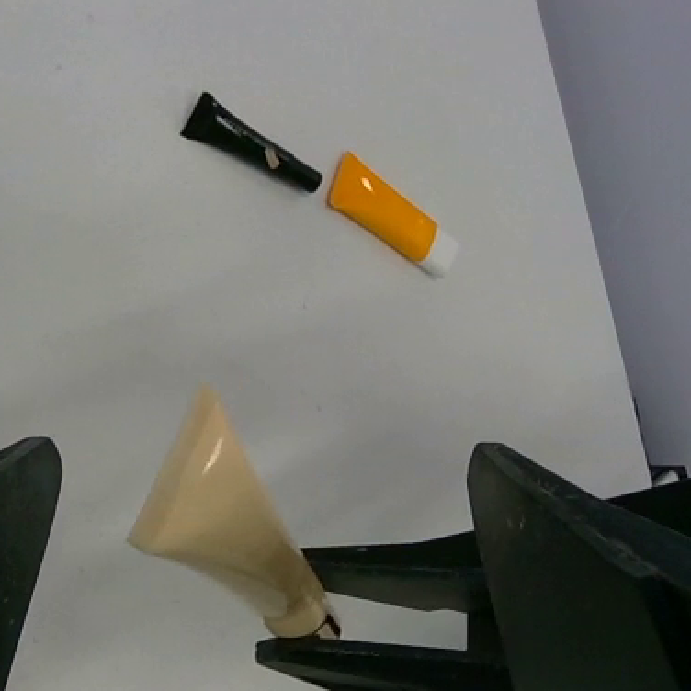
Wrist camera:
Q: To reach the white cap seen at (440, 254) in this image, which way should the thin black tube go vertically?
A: down
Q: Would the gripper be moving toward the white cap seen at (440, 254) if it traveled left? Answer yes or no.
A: no
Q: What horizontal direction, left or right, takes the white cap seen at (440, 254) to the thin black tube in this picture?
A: left
